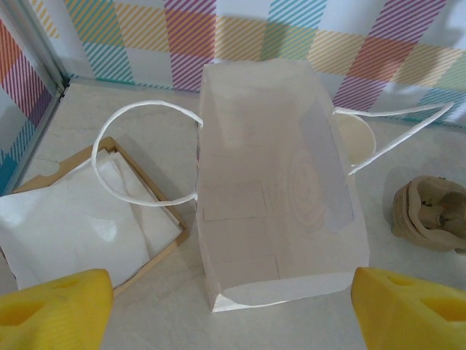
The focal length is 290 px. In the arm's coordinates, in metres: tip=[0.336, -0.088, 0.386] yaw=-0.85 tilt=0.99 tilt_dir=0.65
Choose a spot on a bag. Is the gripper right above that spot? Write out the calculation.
Bag: pixel (300, 260)
Spot straight below the gripper: (202, 329)
Gap right in the picture: about 0.110 m
Gap up in the picture: about 0.068 m
Picture right, in the arm's axes = (cos(yaw), sin(yaw)) = (cos(-0.85), sin(-0.85)) = (0.660, -0.751)
Picture up, in the arm's axes = (-sin(yaw), cos(yaw)) = (0.751, 0.660)
Move = gap right * picture right + gap up * picture up = 0.110 * (0.660, -0.751) + 0.068 * (0.751, 0.660) = (0.124, -0.038) m
Goal = tip + move = (0.336, -0.088) + (0.124, -0.038) = (0.460, -0.126) m
Distance to move = sqrt(0.124^2 + (-0.038)^2) = 0.130 m
Lined up (within 0.02 m)? 0.130 >= 0.02, so no
